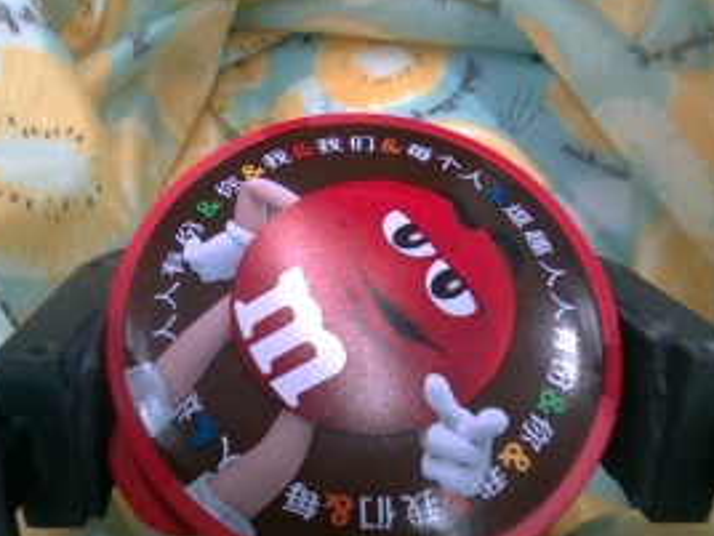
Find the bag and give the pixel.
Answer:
[574,108]

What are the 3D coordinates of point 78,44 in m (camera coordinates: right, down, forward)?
(-0.080, -0.064, 0.160)

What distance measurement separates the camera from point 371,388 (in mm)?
73

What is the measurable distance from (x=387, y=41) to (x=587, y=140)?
2.99 inches

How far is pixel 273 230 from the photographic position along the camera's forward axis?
81 millimetres

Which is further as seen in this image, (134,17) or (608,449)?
(134,17)

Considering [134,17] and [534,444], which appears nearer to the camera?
[534,444]

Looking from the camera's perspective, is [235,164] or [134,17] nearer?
[235,164]

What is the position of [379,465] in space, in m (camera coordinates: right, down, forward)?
(0.003, 0.024, 0.069)

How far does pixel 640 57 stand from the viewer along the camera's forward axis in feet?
0.485

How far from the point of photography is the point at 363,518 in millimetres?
67

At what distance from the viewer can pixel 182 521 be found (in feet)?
0.225

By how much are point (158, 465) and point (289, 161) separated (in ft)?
0.151

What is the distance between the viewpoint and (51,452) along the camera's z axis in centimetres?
6.6

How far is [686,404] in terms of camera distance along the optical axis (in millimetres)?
73

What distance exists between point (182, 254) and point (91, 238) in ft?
0.138

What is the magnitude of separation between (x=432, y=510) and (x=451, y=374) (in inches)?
0.65

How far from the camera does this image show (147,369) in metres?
0.072
